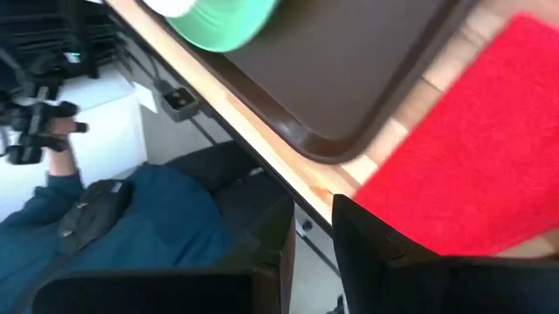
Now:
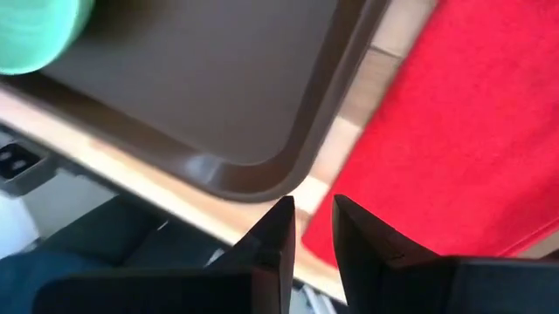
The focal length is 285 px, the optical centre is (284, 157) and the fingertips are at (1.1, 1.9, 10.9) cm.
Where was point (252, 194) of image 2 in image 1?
[322, 157]
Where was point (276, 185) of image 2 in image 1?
[338, 155]
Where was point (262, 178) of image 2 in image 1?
[331, 148]
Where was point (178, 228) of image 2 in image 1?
[268, 173]
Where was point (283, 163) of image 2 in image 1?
[347, 143]
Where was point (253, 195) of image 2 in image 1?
[322, 157]
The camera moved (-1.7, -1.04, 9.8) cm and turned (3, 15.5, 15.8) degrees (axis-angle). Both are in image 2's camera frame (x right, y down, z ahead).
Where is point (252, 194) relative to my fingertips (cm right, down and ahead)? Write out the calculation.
Same point in image 1: (322, 157)
Lens distortion: small
Corrected for the turn = (322, 157) rotated by (-3, -15.5, -15.8) degrees = (246, 172)
Disparity in y = 172 - 194 = -22 px
Pixels from centre = 172 - 157 = 15 px
Depth = (focal length * move down - pixels from centre * move ahead) / disparity = (285 * (-1.04) - 15 * 9.8) / (-22) = (-296.4 - 147) / (-22) = -443.4 / (-22) = 20.2 cm
Right of the camera = (x - centre x) * depth / focal length = (252 - 284) * 20.2 / 285 = -2.3 cm
Down from the camera = (y - centre y) * depth / focal length = (194 - 157) * 20.2 / 285 = 2.6 cm
Offset = (right, down, depth) - fingertips = (-2.3, 2.6, 20.2) - (1.1, 1.9, 10.9) = (-3.4, 0.7, 9.3) cm
Is that point where the fingertips would close? no
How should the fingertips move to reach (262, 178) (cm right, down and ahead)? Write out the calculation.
Same point in image 1: (331, 148)
Lens distortion: small
Corrected for the turn = (331, 148) rotated by (-3, -15.5, -15.8) degrees = (252, 161)
Disparity in y = 161 - 178 = -17 px
Pixels from centre = 161 - 157 = 4 px
Depth = (focal length * move down - pixels from centre * move ahead) / disparity = (285 * (-1.04) - 4 * 9.8) / (-17) = (-296.4 - 39.2) / (-17) = -335.6 / (-17) = 19.7 cm
Right of the camera = (x - centre x) * depth / focal length = (262 - 284) * 19.7 / 285 = -1.5 cm
Down from the camera = (y - centre y) * depth / focal length = (178 - 157) * 19.7 / 285 = 1.5 cm
Offset = (right, down, depth) - fingertips = (-1.5, 1.5, 19.7) - (1.1, 1.9, 10.9) = (-2.6, -0.4, 8.8) cm
Is that point where the fingertips would close? no
